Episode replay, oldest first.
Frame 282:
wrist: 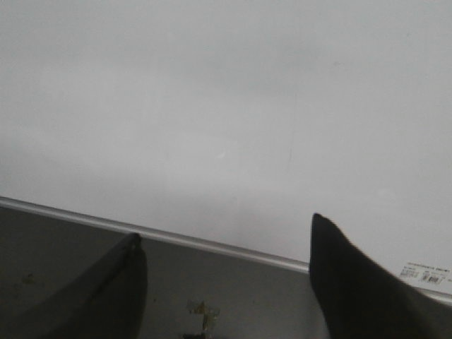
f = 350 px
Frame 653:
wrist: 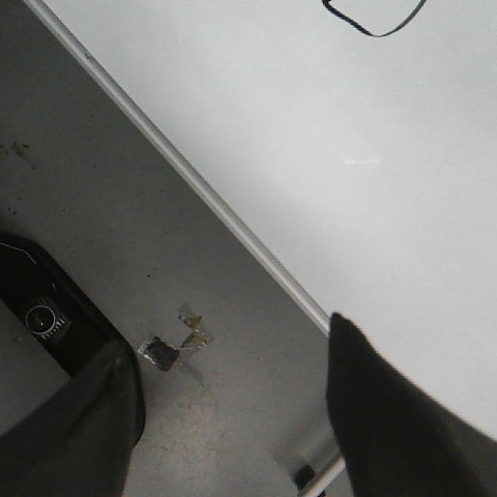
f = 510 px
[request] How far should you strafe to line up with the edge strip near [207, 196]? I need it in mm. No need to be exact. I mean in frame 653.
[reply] Laterally, the edge strip near [207, 196] lies away from the gripper tips by 20 millimeters to the left.
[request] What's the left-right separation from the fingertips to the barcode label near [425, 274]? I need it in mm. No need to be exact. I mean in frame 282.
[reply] The TCP must translate sideways to align with the barcode label near [425, 274], by 226 millimeters to the right.
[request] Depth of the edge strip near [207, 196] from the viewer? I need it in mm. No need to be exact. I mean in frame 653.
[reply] From where the picture was taken, the edge strip near [207, 196] is about 445 millimeters away.
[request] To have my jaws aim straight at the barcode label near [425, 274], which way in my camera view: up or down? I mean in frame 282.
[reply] From the wrist cam's viewpoint, getting the tool on the barcode label near [425, 274] means going down.
